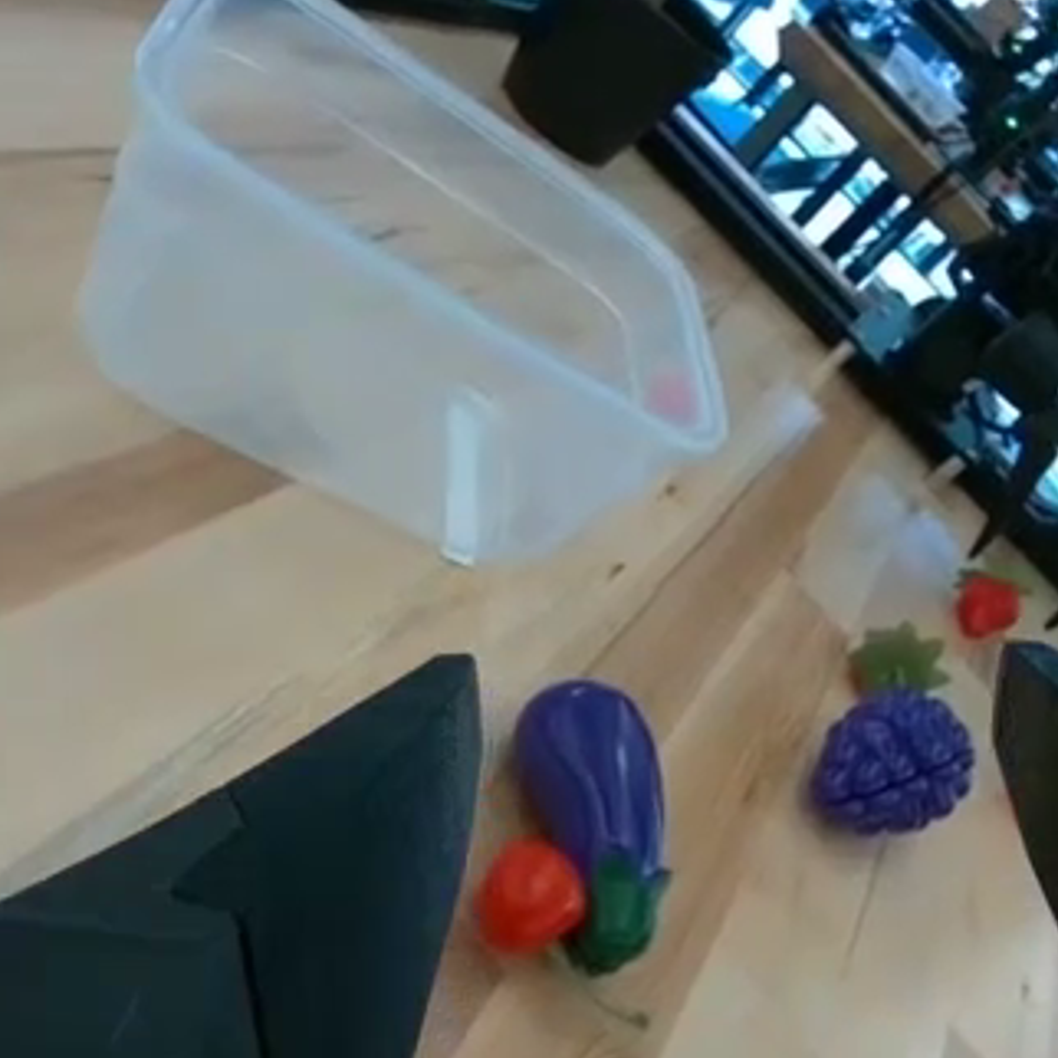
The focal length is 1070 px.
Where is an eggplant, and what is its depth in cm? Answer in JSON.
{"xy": [583, 740], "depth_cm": 27.9}
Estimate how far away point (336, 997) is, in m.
0.071
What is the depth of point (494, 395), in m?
0.270
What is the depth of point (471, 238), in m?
0.363
